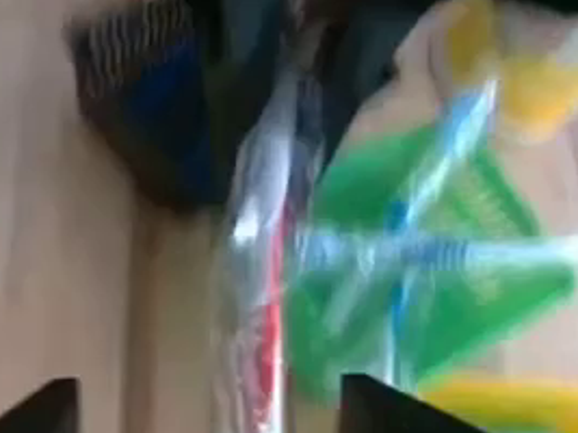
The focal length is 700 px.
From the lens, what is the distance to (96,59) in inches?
13.46

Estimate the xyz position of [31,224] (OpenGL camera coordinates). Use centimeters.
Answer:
(-13.0, -0.3, -33.9)

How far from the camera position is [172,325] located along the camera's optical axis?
0.348 m

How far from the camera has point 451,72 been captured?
1.679ft

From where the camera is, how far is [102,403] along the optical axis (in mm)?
312

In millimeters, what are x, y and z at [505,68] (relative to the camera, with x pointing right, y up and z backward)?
(132, 92, -485)

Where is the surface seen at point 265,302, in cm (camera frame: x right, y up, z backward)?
(-0.6, -2.0, -16.8)

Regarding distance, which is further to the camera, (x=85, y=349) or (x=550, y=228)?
(x=550, y=228)

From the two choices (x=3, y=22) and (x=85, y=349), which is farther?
(x=3, y=22)

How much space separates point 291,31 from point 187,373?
20.8 centimetres

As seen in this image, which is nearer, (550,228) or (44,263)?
(44,263)

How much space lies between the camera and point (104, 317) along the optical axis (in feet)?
1.094

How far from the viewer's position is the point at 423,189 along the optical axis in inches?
15.56

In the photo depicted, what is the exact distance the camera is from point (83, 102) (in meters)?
0.370

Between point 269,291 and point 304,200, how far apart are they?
2.8 cm

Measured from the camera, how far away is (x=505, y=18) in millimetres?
477

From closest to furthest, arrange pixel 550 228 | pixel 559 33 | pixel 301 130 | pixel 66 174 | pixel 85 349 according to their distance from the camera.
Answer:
1. pixel 301 130
2. pixel 85 349
3. pixel 66 174
4. pixel 559 33
5. pixel 550 228

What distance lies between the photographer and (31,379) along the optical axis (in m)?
0.303

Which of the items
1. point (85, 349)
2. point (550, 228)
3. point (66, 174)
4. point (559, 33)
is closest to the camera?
point (85, 349)

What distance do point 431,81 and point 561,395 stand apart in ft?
0.801

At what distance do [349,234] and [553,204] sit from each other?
215mm

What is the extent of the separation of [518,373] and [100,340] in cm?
24.8

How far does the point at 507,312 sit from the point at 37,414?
1.073 feet
